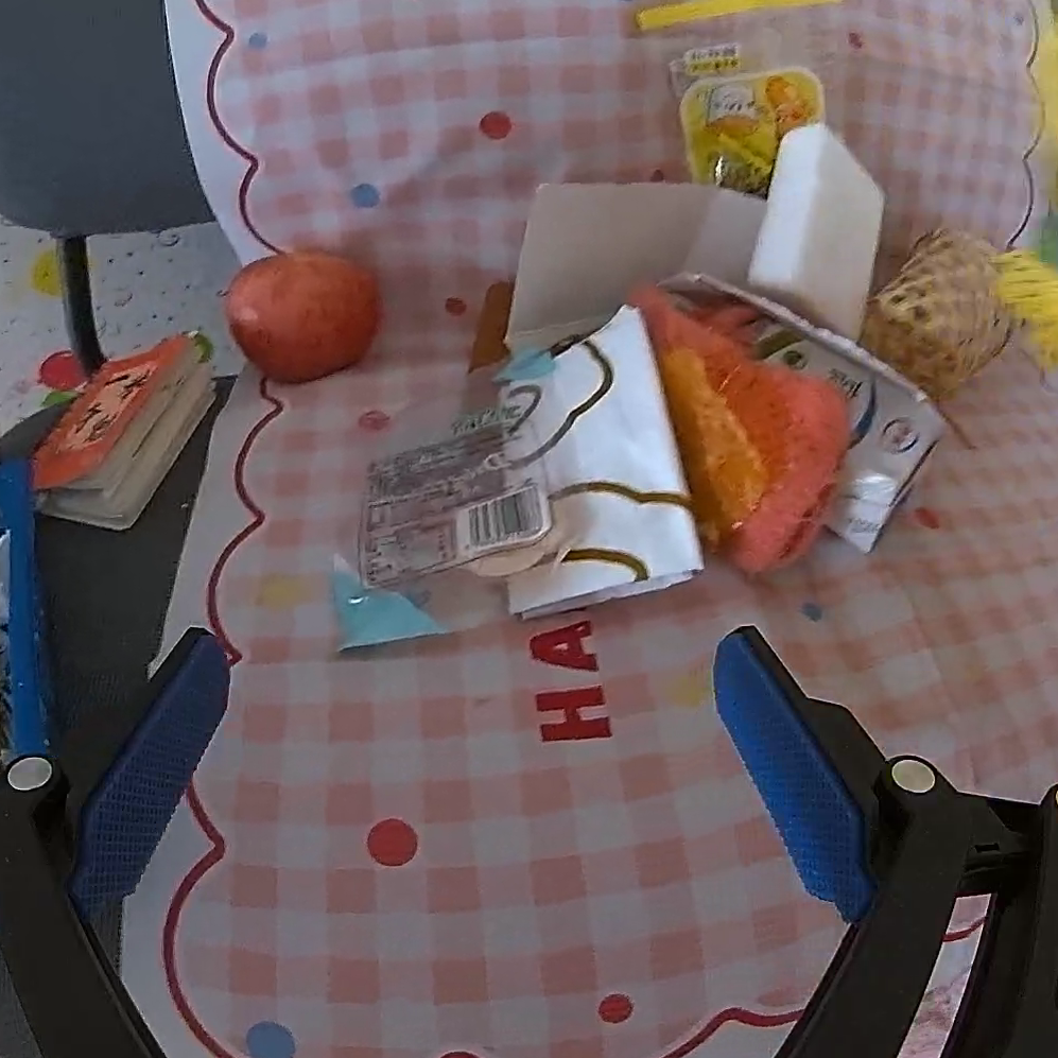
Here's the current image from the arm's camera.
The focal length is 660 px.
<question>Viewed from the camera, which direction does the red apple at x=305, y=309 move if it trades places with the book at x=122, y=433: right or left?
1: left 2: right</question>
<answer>1</answer>
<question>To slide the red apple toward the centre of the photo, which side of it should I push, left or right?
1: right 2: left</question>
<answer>2</answer>
